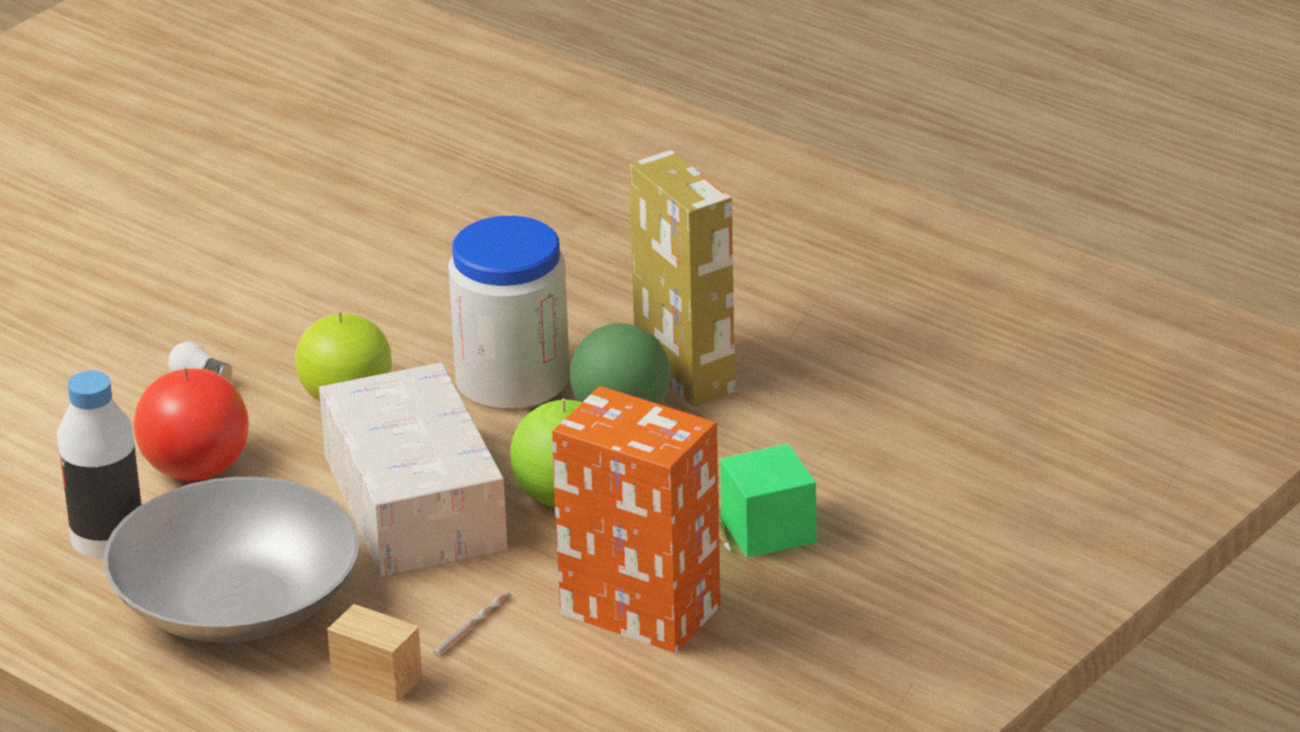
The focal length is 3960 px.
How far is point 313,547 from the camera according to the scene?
9.113 feet

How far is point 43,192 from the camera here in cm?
323.2

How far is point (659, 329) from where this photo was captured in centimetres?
295.2

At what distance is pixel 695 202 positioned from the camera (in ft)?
9.390

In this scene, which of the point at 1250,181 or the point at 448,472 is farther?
the point at 1250,181

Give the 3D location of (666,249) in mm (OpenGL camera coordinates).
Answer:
(12, 85, -2901)

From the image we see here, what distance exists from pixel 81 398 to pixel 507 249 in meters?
0.348

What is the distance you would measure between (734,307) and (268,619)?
1.818 feet

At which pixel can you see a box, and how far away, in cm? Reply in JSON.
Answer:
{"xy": [413, 469], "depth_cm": 277.5}

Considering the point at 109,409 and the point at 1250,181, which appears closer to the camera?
the point at 109,409

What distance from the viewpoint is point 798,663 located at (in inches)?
105.53

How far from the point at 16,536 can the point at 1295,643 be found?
4.812 ft

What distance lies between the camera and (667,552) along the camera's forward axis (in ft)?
8.689

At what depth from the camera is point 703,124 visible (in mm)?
3298

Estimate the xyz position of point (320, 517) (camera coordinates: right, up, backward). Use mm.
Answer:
(-231, -107, -2781)

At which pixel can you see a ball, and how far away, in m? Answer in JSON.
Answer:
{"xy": [620, 363], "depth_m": 2.881}

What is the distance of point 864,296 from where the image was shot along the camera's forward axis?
3.068 m

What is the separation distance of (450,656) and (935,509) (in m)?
0.376

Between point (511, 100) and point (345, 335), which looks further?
point (511, 100)
